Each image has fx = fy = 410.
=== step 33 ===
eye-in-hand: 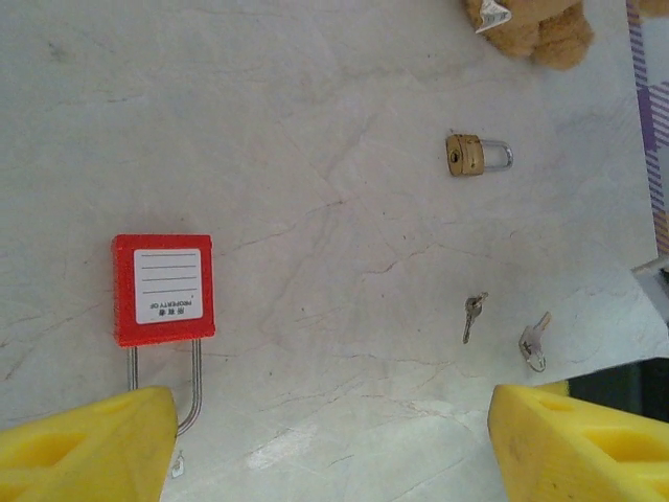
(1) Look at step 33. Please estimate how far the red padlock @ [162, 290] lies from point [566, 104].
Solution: 16.6 inches
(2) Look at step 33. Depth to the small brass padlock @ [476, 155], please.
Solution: 11.8 inches
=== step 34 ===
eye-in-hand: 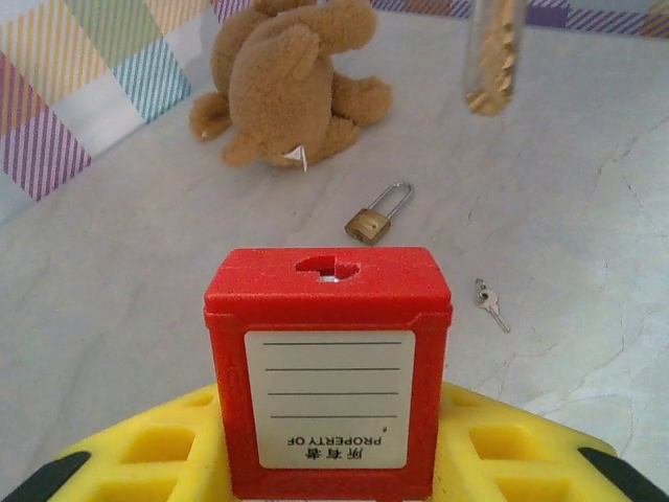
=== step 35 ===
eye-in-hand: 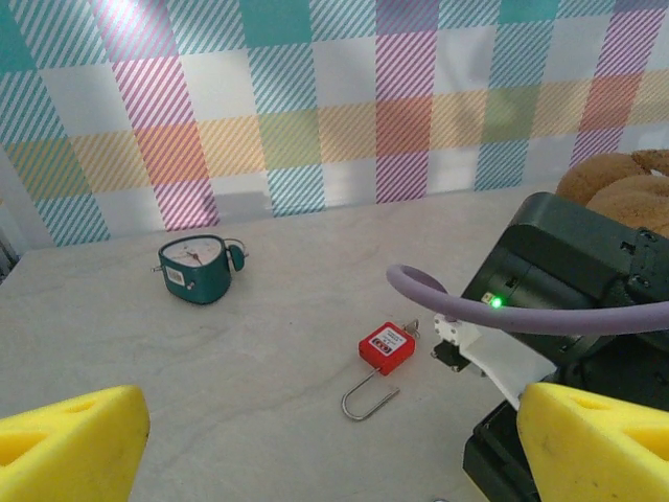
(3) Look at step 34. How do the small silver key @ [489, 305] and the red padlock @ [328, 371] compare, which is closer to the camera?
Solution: the red padlock
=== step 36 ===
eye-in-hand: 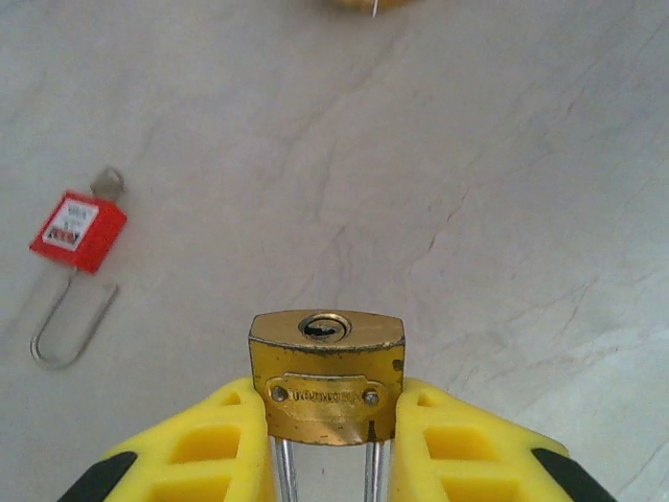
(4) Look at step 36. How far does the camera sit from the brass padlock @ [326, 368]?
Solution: 3.0 inches
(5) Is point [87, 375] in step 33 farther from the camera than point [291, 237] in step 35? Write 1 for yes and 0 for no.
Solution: 0
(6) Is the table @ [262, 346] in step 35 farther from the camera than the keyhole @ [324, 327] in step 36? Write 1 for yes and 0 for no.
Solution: 1
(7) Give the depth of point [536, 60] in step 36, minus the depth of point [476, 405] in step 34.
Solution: 8.6 inches
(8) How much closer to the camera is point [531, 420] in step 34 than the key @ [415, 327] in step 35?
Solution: 15.0 inches
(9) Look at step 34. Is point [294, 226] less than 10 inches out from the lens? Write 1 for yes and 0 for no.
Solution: 0
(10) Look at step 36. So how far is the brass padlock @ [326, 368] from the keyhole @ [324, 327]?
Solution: 0.3 inches
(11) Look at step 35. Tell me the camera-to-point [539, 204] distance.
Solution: 7.5 inches
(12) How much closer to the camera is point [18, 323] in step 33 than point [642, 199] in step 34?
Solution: 6.0 inches
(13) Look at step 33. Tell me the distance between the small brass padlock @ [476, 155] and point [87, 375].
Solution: 10.8 inches
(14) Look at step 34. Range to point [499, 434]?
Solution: 2.8 inches
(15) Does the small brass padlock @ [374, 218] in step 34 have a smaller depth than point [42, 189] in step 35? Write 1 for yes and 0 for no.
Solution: 1
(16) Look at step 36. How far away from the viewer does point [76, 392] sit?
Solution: 9.1 inches
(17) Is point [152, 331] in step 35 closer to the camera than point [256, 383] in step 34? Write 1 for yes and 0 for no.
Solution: 0
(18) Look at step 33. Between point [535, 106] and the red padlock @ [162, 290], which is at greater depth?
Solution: point [535, 106]
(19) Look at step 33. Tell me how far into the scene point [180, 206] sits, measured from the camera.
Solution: 7.7 inches
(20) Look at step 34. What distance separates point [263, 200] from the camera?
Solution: 16.2 inches
